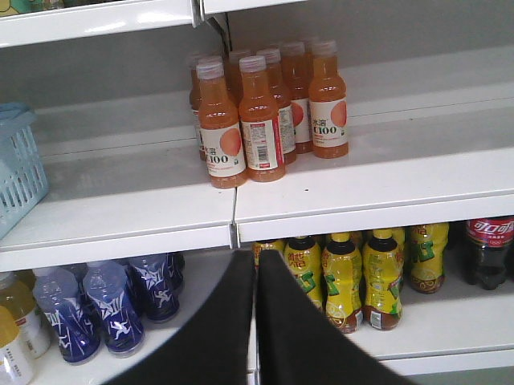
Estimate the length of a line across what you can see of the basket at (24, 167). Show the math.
Actual span ≈ 18.5 cm
Edge pixels: (24, 104), (24, 216)
Apparent span = 216 − 104 = 112 px
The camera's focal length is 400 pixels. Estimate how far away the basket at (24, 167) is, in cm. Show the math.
Depth = focal length × actual span ÷ apparent span = 400 × 18.5 ÷ 112 = 66.1 cm
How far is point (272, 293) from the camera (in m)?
0.090
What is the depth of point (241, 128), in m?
0.644
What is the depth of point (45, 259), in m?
0.576
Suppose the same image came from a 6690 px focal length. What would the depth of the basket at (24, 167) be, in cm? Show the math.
Depth = focal length × actual span ÷ apparent span = 6690 × 18.5 ÷ 112 = 1105.0 cm
